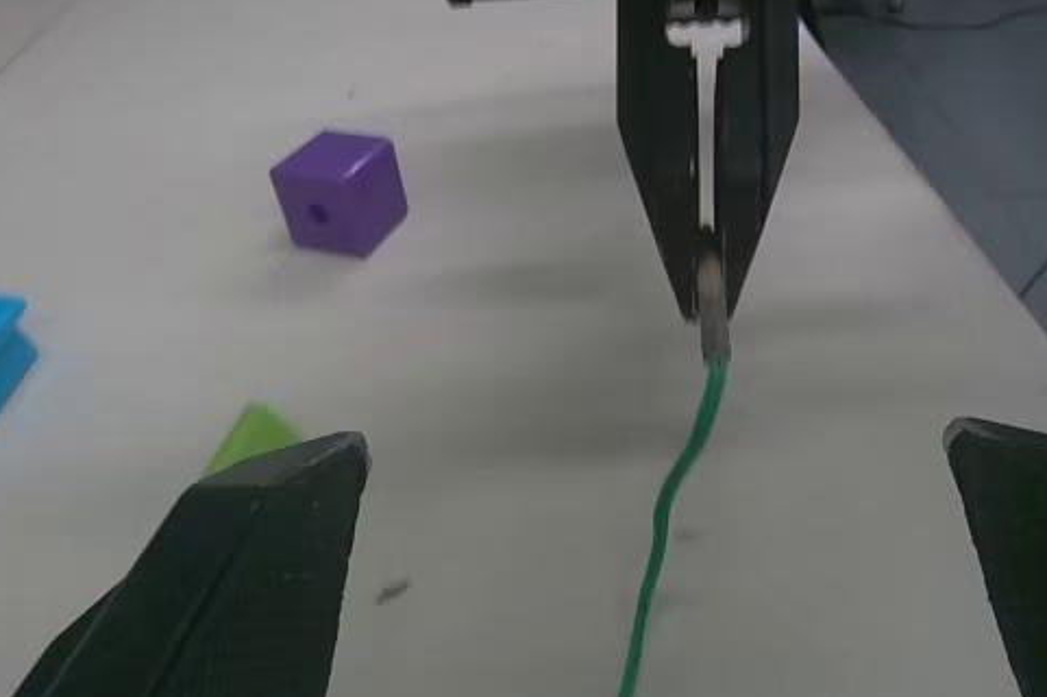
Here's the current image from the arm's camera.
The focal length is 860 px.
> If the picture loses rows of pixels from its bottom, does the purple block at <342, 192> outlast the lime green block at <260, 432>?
Yes
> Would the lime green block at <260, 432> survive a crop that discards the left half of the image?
No
